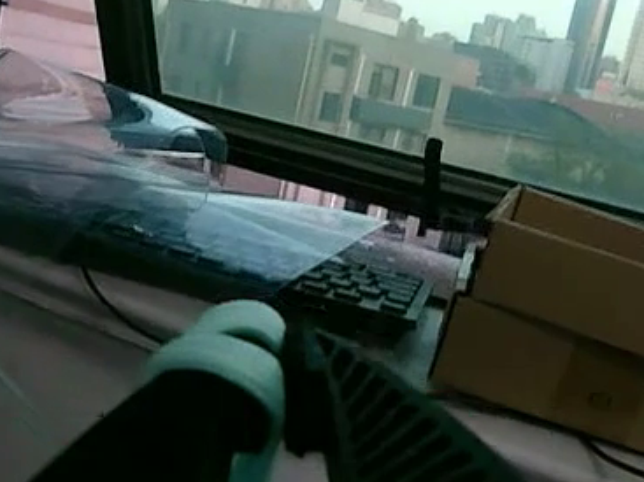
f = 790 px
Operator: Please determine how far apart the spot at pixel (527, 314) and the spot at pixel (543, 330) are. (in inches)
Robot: About 0.4 inches.
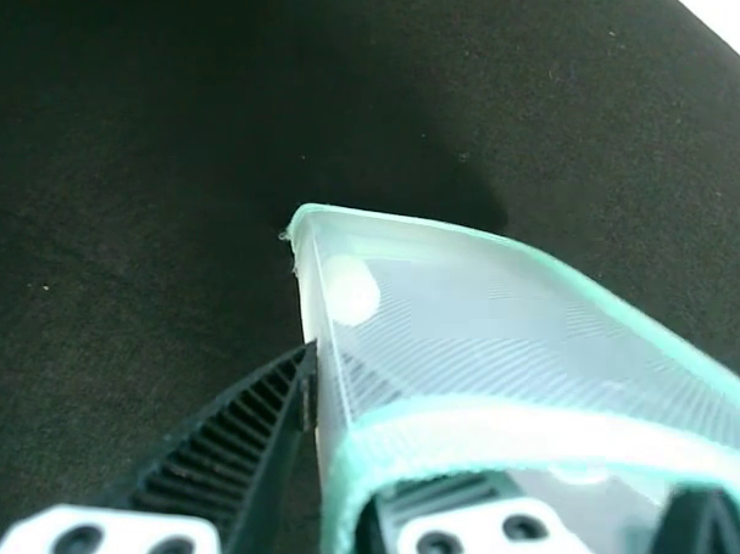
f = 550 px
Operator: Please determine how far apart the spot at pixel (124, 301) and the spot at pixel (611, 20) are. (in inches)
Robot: About 9.1 inches.
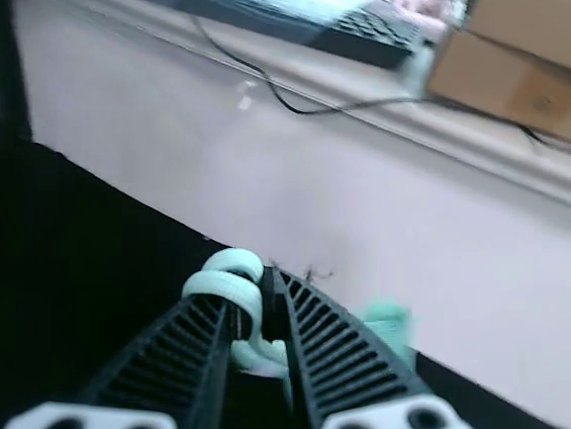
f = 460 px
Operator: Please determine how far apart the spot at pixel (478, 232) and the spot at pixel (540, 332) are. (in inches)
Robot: About 4.2 inches.
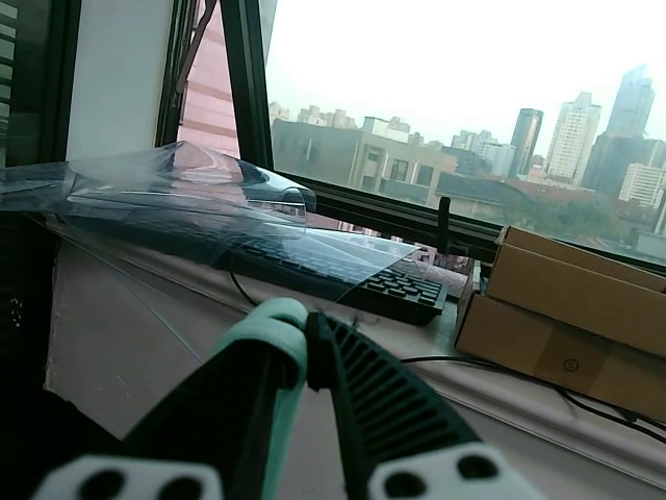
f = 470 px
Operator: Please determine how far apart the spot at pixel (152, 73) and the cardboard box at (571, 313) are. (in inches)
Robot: About 22.3 inches.
